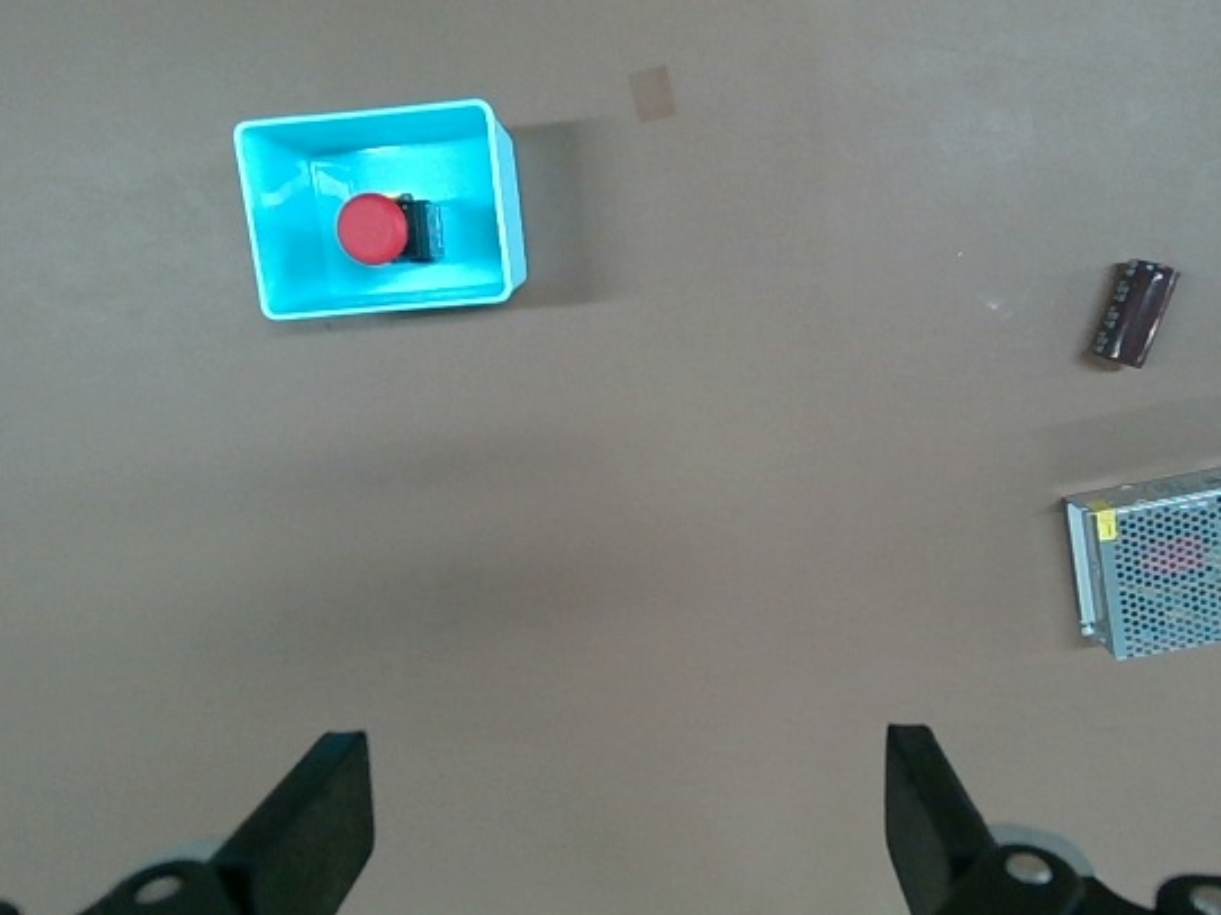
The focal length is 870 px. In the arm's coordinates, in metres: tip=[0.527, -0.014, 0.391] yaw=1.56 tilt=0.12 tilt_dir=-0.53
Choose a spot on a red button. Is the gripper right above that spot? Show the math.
Red button: at (369, 223)
Where the gripper would land: (708, 397)
Gap right in the picture ~ -0.178 m
Gap up in the picture ~ 0.110 m
Picture right, in the arm's axes = (cos(yaw), sin(yaw)) = (cos(1.56), sin(1.56)) = (0.011, 1.000)
Picture up, in the arm's axes = (-sin(yaw), cos(yaw)) = (-1.000, 0.011)
Move = gap right * picture right + gap up * picture up = -0.178 * (0.011, 1.000) + 0.110 * (-1.000, 0.011) = (-0.112, -0.177) m
New position = tip + move = (0.527, -0.014) + (-0.112, -0.177) = (0.415, -0.191) m
Length of the move = sqrt((-0.112)**2 + (-0.177)**2) = 0.209 m
Lined up (within 0.02 m)? 0.209 >= 0.02, so no
